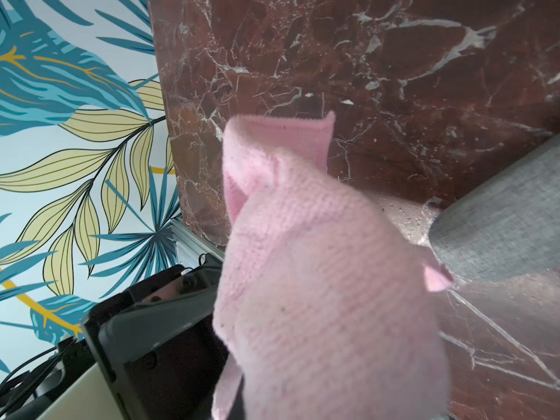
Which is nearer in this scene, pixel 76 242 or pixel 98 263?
pixel 76 242

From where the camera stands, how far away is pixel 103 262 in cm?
61.5

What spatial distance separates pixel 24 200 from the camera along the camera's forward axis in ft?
1.532

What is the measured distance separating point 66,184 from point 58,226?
0.095 metres

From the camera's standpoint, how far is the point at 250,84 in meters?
0.336

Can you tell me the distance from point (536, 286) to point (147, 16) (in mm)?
790

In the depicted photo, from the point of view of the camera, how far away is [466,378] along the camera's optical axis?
248 millimetres

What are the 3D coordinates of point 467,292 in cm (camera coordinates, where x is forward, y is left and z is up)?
(22.6, -17.2, -7.1)

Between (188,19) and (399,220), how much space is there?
44.4cm

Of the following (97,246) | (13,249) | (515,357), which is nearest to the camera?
(515,357)

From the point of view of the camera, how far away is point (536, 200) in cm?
15.0

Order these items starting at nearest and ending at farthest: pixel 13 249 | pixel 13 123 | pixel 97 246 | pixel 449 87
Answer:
pixel 449 87
pixel 13 123
pixel 13 249
pixel 97 246

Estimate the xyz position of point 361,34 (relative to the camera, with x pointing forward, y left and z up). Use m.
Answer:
(0.223, -0.076, 0.154)

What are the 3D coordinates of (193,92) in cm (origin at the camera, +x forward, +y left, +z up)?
(44.3, 16.8, 21.0)

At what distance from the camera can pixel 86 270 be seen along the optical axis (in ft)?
1.934

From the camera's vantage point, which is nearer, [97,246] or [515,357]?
[515,357]

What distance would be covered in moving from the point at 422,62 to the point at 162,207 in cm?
68.7

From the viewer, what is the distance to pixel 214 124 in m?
0.425

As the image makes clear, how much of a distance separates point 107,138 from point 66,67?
14.4 cm

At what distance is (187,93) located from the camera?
18.07 inches

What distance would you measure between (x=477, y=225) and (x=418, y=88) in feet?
0.375

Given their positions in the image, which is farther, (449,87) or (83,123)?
(83,123)

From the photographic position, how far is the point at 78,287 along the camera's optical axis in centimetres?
58.4
